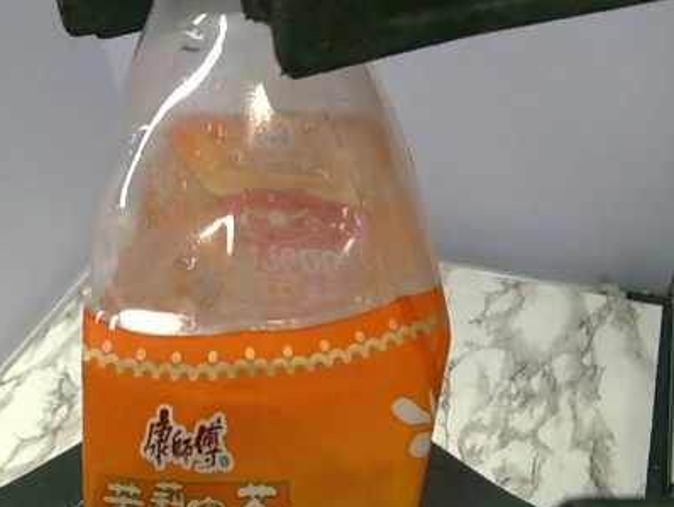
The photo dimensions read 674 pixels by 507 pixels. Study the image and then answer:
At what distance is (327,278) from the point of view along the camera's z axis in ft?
0.238

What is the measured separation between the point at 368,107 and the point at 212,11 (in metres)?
0.021

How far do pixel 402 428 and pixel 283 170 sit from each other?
0.104 feet

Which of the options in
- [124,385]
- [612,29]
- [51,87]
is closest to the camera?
[124,385]

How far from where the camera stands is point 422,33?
0.273ft

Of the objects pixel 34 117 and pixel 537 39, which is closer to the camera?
pixel 537 39

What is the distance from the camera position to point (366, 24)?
78 millimetres

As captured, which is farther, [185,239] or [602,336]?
[602,336]

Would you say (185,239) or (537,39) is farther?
(537,39)

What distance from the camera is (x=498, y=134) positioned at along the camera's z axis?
2.556 feet

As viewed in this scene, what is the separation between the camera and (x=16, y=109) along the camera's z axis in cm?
76.5

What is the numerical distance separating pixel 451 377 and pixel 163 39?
680 millimetres

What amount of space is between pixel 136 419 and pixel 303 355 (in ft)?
0.063

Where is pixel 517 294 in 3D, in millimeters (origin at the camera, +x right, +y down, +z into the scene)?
(218, 50, 816)

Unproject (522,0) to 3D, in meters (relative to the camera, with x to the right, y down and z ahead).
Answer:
(0.025, -0.034, 0.093)

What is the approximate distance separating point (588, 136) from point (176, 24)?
28.86 inches

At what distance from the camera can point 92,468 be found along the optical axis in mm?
70

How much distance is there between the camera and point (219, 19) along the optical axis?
0.078 meters

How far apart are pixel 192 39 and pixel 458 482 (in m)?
0.064

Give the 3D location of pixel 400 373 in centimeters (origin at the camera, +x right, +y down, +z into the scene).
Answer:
(0.7, 1.3, 7.3)

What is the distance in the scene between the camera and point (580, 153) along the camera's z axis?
761 millimetres

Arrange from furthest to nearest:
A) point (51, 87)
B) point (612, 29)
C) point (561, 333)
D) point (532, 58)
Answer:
1. point (51, 87)
2. point (561, 333)
3. point (532, 58)
4. point (612, 29)

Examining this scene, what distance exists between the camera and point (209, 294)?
7.1 cm
